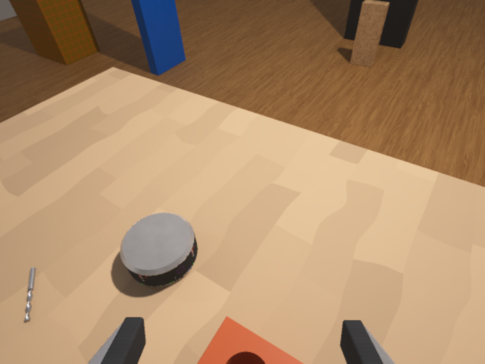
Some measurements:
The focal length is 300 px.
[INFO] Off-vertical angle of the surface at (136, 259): 90 degrees
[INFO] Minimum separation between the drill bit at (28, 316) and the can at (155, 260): 10.5 cm
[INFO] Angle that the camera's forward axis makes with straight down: 45 degrees
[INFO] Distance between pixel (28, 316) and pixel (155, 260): 14.7 cm
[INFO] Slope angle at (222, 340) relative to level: 0 degrees
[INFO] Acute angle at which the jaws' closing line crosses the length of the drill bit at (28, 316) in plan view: 68 degrees
